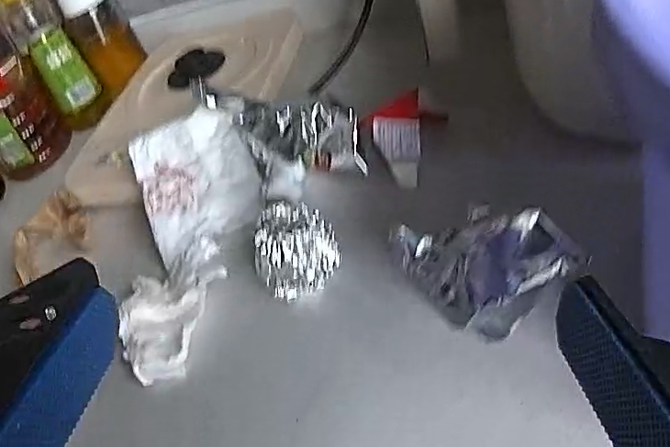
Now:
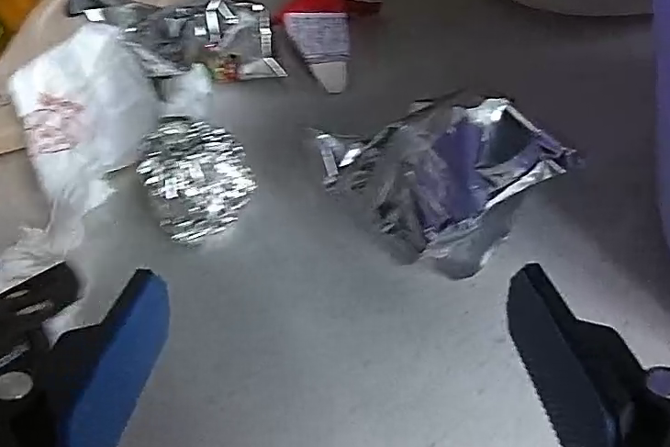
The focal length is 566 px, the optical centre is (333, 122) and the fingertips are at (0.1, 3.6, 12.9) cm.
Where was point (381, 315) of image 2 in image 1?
[434, 364]
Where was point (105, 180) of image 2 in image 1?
[211, 241]
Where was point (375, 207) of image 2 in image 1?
[438, 287]
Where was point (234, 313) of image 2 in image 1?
[320, 355]
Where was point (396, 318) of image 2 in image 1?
[444, 368]
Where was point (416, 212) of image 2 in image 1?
[467, 291]
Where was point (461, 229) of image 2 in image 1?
[497, 305]
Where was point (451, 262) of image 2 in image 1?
[488, 329]
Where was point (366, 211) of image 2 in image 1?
[432, 289]
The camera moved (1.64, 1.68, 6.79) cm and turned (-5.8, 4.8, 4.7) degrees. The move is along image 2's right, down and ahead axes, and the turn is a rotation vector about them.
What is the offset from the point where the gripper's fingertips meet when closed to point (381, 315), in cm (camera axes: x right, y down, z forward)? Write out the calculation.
In image 1: (434, 364)
Lens distortion: too large to triangulate
Depth by eye ≈ 18.2 cm
Right of the camera ≈ 1.6 cm
Down from the camera ≈ 6.5 cm
Offset = (right, down, depth) - fingertips = (1.6, 6.5, 18.2) - (0.1, 3.6, 12.9) = (1.5, 2.9, 5.3) cm
Between the fingers? no
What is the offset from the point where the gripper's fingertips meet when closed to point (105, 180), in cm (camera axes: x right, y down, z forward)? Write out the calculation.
In image 1: (211, 241)
Lens distortion: too large to triangulate
Depth by eye ≈ 27.1 cm
Right of the camera ≈ -11.7 cm
Down from the camera ≈ 3.0 cm
Offset = (right, down, depth) - fingertips = (-11.7, 3.0, 27.1) - (0.1, 3.6, 12.9) = (-11.8, -0.6, 14.2) cm
Between the fingers? no
